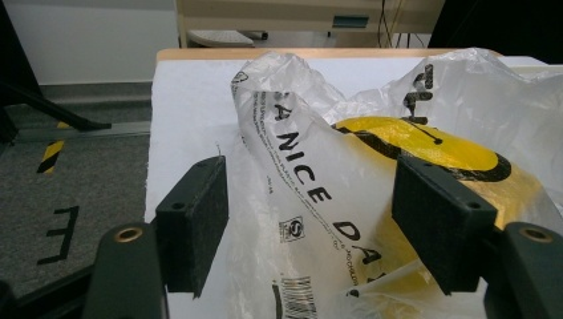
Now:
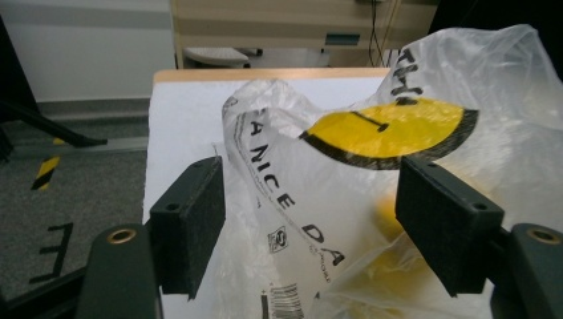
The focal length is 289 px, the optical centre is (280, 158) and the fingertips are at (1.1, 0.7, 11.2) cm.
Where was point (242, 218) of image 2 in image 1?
[252, 202]
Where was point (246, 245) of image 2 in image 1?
[256, 231]
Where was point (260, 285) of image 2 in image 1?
[272, 274]
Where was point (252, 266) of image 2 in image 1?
[263, 254]
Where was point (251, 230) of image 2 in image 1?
[262, 216]
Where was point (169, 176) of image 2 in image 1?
[172, 157]
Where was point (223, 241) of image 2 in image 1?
[234, 223]
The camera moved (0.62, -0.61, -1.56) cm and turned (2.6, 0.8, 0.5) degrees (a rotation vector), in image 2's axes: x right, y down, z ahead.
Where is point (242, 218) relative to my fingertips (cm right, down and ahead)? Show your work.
Same point in image 1: (252, 202)
Lens distortion: small
Corrected for the turn = (252, 202) rotated by (-2.6, -0.8, -0.5) degrees = (248, 216)
Shift in x = 248 - 242 = 6 px, too small to triangulate
Depth ~ 23.9 cm
Right of the camera = (x - centre x) * depth / focal length = (242 - 280) * 23.9 / 289 = -3.1 cm
Down from the camera = (y - centre y) * depth / focal length = (218 - 158) * 23.9 / 289 = 5.0 cm
From the fingertips = (right, down, depth) - fingertips = (-3.1, 5.0, 23.9) - (1.1, 0.7, 11.2) = (-4.2, 4.3, 12.7) cm
Would closing now pinch that exact spot? no
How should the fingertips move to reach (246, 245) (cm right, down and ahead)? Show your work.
Same point in image 1: (256, 231)
Lens distortion: small
Corrected for the turn = (256, 231) rotated by (-2.6, -0.8, -0.5) degrees = (252, 245)
Shift in x = 252 - 246 = 6 px, too small to triangulate
Depth ~ 22.4 cm
Right of the camera = (x - centre x) * depth / focal length = (246 - 280) * 22.4 / 289 = -2.6 cm
Down from the camera = (y - centre y) * depth / focal length = (245 - 158) * 22.4 / 289 = 6.7 cm
From the fingertips = (right, down, depth) - fingertips = (-2.6, 6.7, 22.4) - (1.1, 0.7, 11.2) = (-3.7, 6.0, 11.2) cm
Would closing now pinch that exact spot? no
